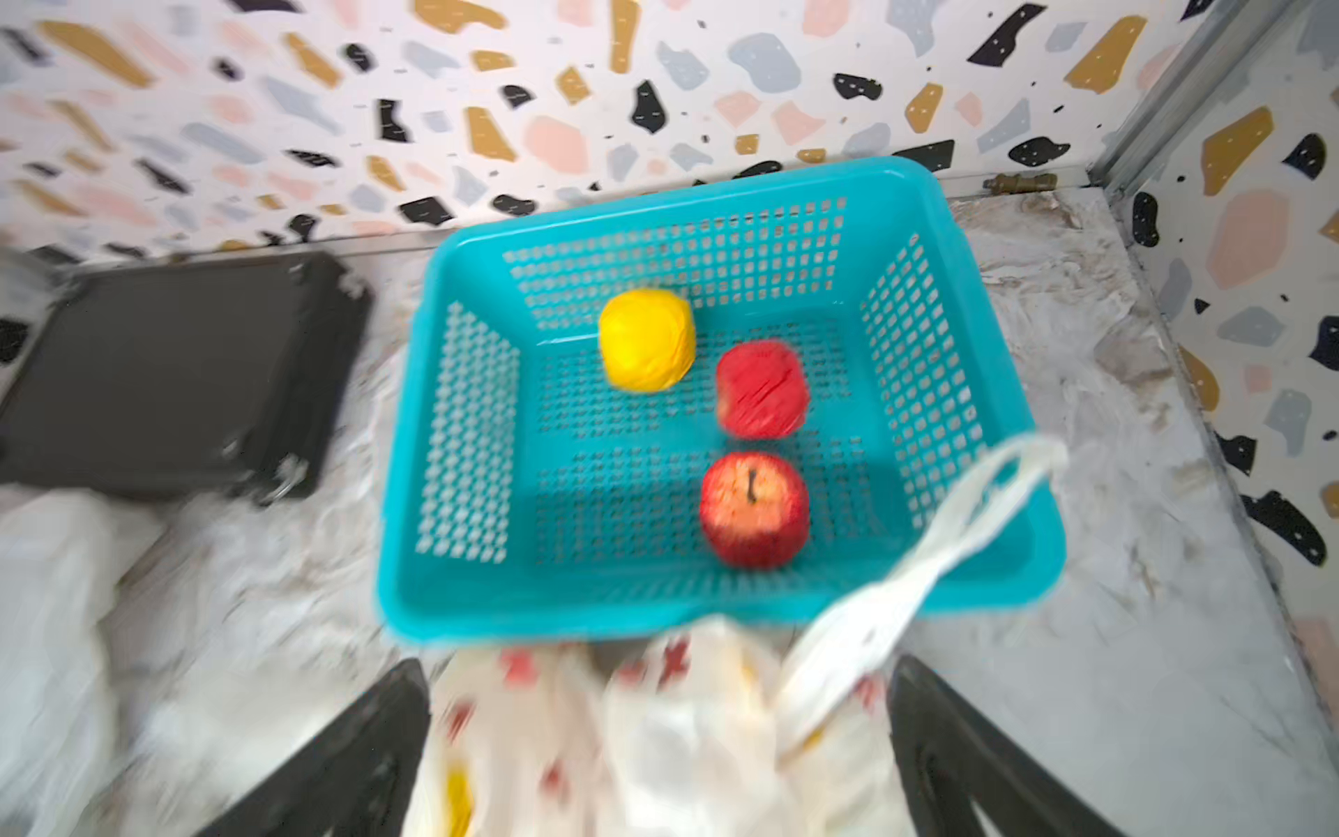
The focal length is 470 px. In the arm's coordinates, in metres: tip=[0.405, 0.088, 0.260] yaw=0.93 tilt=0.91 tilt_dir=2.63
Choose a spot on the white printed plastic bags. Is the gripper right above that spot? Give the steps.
White printed plastic bags: at (653, 732)
Where the gripper would land: (704, 667)
Gap right in the picture: about -0.020 m
Gap up in the picture: about -0.021 m
Picture right, in the arm's axes = (cos(yaw), sin(yaw)) = (cos(0.93), sin(0.93)) = (0.598, 0.802)
Picture up, in the arm's axes = (-sin(yaw), cos(yaw)) = (-0.802, 0.598)
Move = gap right * picture right + gap up * picture up = -0.020 * (0.598, 0.802) + (-0.021) * (-0.802, 0.598) = (0.005, -0.029) m
New position = tip + move = (0.405, 0.088) + (0.005, -0.029) = (0.410, 0.059) m
Length of the move = sqrt(0.005^2 + (-0.029)^2) = 0.029 m
Lined up (within 0.02 m)? 0.029 >= 0.02, so no
